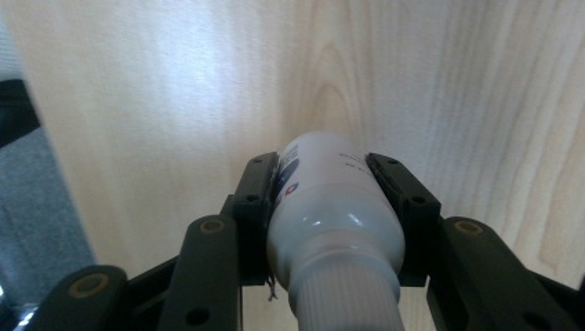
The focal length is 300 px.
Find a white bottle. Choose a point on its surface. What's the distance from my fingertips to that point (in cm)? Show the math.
Where the fingertips would meet: pixel (315, 182), depth ≈ 11.2 cm
White bottle: pixel (335, 237), depth ≈ 6.3 cm
Forward = object depth - fingertip depth = 6.3 - 11.2 = -4.9 cm
Right of the fingertips ≈ 0.0 cm
Down from the fingertips ≈ 0.9 cm
Distance = sqrt(forward^2 + right^2 + down^2) = sqrt((-4.9)^2 + 0.0^2 + 0.9^2) = 5.0 cm
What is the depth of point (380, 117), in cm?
13.1
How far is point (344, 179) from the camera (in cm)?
7.3
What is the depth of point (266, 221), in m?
0.08
